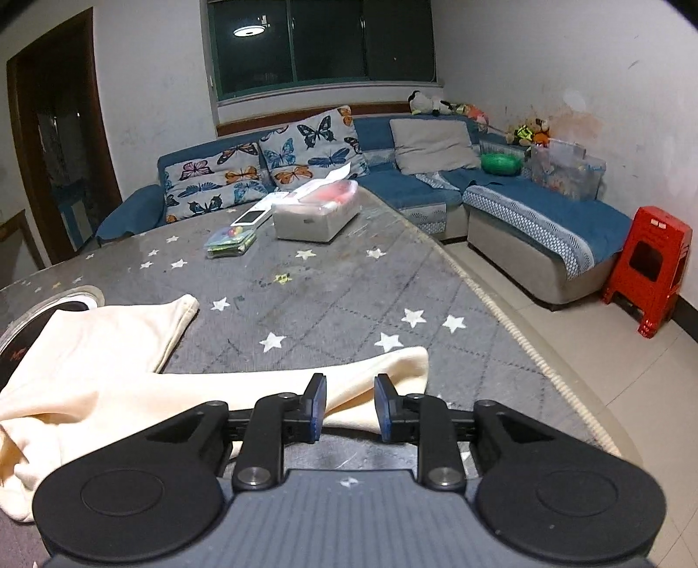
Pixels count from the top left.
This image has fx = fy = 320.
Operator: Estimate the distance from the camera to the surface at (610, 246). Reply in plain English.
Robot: I'd say 1.070 meters.
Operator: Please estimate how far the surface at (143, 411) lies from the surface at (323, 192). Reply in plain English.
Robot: I'd say 0.342 meters.
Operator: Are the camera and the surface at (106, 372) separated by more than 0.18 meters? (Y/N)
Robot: Y.
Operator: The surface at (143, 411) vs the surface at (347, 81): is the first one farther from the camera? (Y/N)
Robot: N.
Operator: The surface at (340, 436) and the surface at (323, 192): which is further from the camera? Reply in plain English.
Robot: The surface at (323, 192) is further away.
